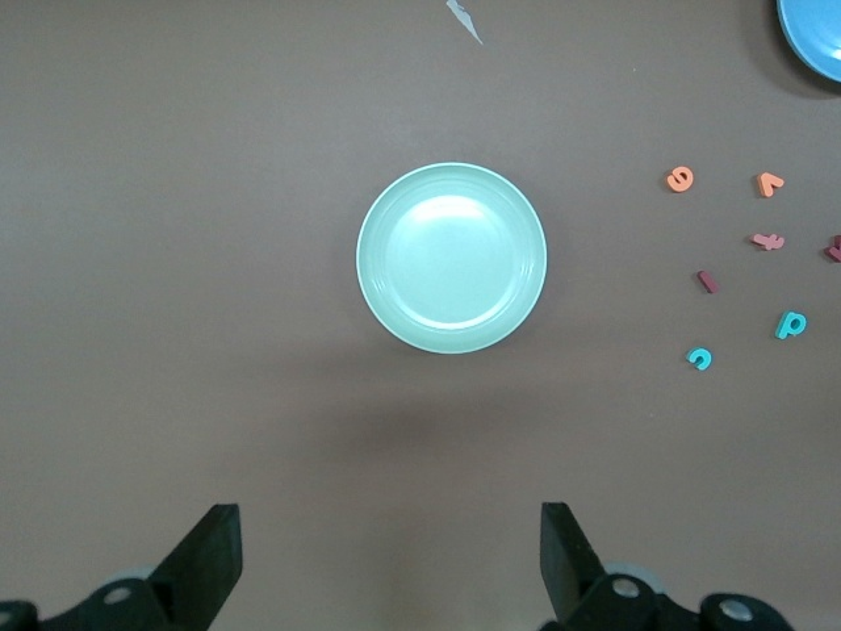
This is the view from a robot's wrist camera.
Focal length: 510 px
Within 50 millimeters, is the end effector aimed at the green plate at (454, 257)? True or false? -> false
